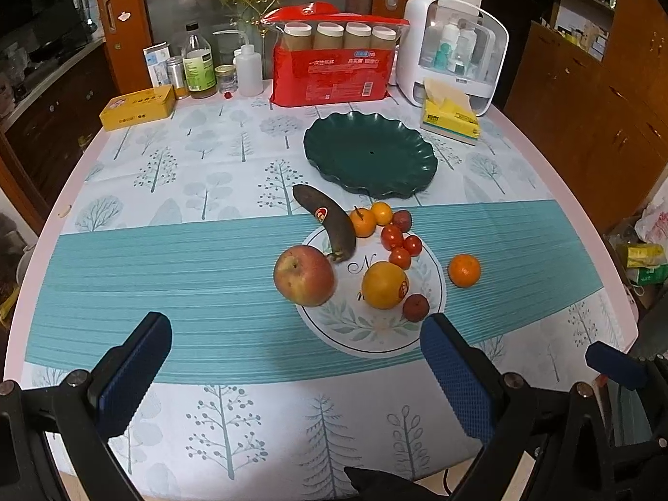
**Question:** If a spotlight crossed the photo starting at the right edge, would it light the yellow box at pixel (153,103) after or before lighting the centre?
(A) after
(B) before
**Answer:** A

**Question:** Dragging the yellow box at pixel (153,103) to the right in the image: away from the centre or toward the centre?
(A) toward the centre
(B) away from the centre
**Answer:** A

